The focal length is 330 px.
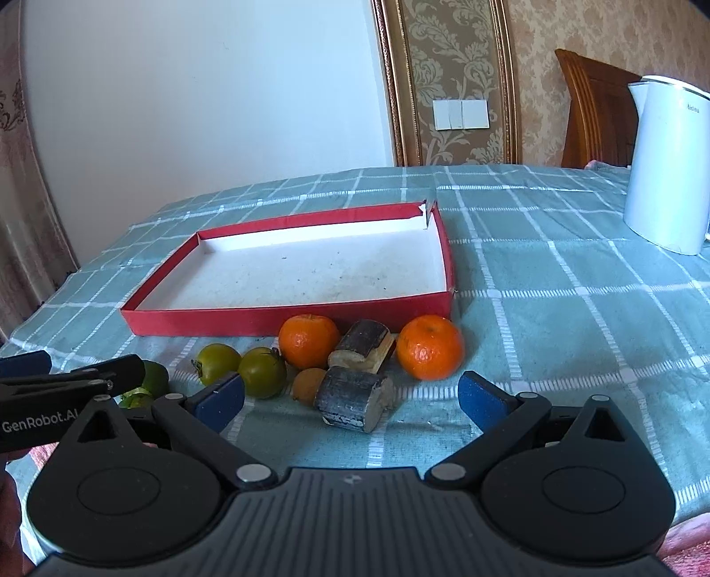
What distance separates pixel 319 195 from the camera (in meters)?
0.574

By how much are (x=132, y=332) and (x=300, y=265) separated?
20.4 cm

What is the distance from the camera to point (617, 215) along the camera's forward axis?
37.8 centimetres

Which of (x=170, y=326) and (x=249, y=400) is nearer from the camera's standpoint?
(x=249, y=400)

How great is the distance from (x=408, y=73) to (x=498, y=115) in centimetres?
30.0

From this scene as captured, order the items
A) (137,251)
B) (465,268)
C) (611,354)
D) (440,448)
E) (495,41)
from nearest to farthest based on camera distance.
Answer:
1. (440,448)
2. (611,354)
3. (465,268)
4. (137,251)
5. (495,41)

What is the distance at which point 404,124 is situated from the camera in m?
0.808

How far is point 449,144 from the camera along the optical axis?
0.851 meters

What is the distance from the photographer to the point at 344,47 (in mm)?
740

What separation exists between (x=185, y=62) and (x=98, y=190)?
522 mm

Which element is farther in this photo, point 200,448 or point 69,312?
point 69,312

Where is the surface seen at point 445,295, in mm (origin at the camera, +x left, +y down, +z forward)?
(-66, -1, 228)

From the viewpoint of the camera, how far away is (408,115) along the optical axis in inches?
31.27

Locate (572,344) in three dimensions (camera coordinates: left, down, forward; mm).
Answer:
(-164, 36, 207)

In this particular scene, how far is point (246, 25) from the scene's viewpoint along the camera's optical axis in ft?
2.190

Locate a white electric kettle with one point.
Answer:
(666, 168)

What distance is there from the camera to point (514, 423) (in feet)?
0.237

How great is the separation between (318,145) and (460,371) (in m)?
0.856

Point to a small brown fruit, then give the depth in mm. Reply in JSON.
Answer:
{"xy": [307, 385], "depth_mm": 195}
